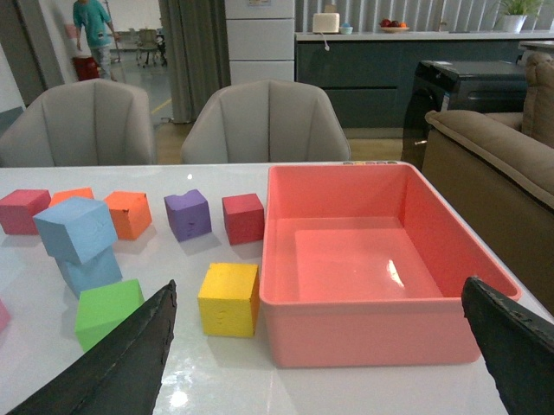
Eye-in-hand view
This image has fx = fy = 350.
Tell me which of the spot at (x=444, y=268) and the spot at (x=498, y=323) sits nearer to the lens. the spot at (x=498, y=323)
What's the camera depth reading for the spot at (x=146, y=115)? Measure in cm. approx. 99.4 cm
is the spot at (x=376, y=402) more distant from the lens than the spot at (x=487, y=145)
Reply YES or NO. NO
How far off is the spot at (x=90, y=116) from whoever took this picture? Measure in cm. approx. 103.3 cm
